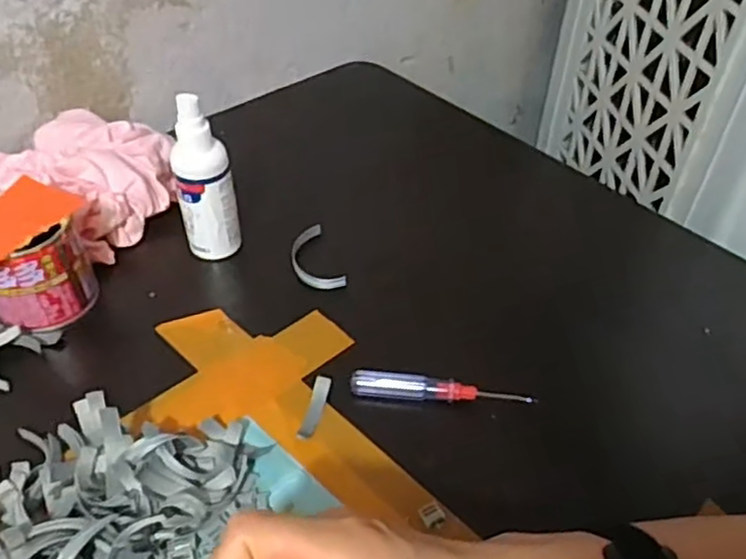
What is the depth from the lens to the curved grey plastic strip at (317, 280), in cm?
51.9
